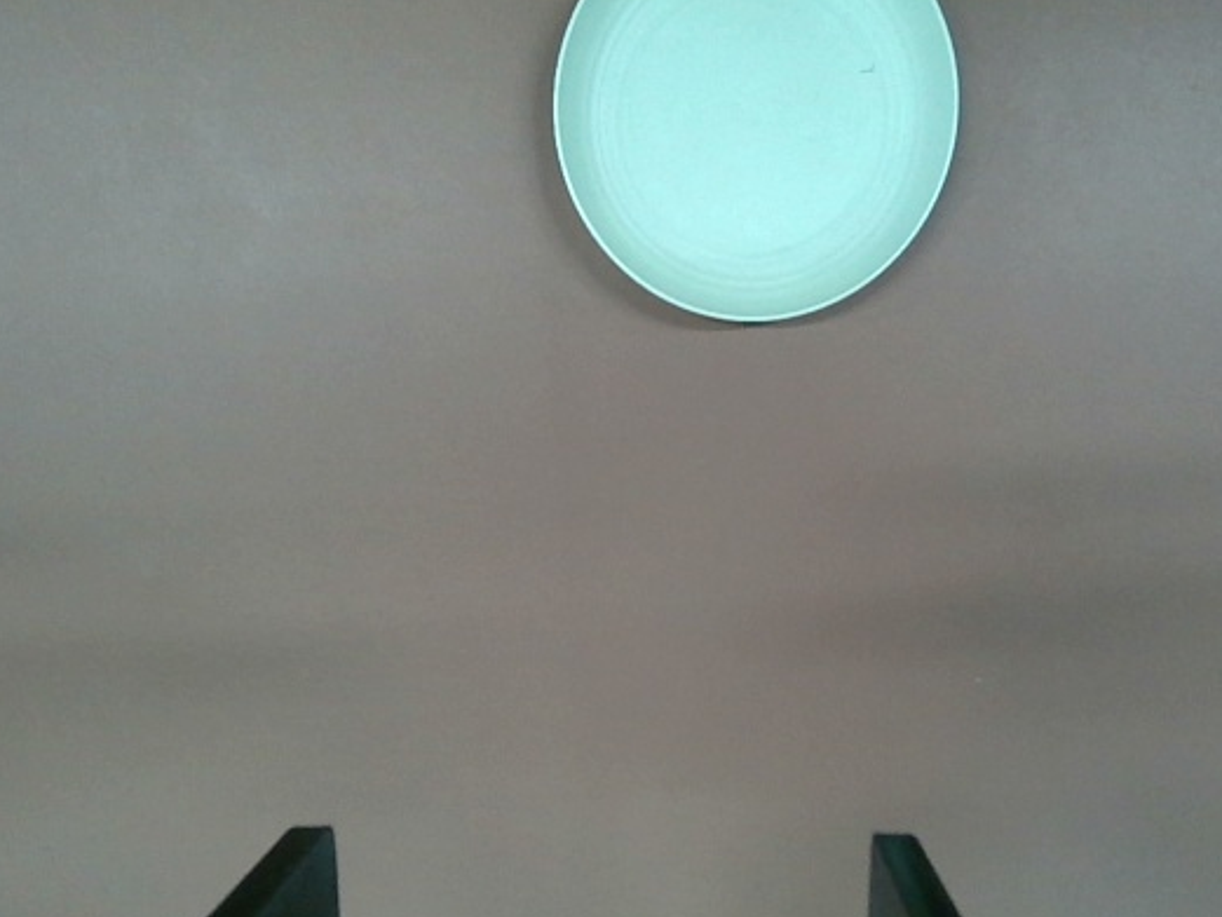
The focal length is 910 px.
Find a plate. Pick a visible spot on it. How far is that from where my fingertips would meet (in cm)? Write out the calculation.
Where the fingertips would meet: pixel (612, 852), depth ≈ 16.4 cm
Plate: pixel (756, 106), depth ≈ 52.2 cm
Ahead = object depth - fingertip depth = 52.2 - 16.4 = 35.8 cm
Right of the fingertips ≈ 5.9 cm
Down from the fingertips ≈ -30.0 cm
Straight-line distance = √(ahead² + right² + down²) = √(35.8² + 5.9² + (-30.0)²) = 47.1 cm
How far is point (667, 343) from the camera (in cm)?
56.0
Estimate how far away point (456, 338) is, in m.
0.558
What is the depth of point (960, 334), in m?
0.559
